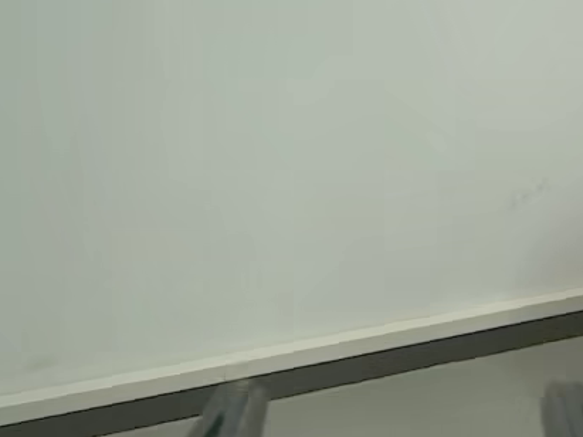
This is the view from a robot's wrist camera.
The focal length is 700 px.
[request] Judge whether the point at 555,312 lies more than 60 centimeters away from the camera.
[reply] Yes
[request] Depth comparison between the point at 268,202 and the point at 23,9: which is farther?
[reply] The point at 268,202
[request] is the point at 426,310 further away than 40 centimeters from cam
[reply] Yes
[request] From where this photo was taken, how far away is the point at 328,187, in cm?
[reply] Roughly 63.8 centimeters
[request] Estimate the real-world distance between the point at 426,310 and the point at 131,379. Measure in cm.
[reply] Roughly 31.2 centimeters
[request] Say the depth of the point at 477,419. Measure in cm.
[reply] Roughly 69.9 centimeters
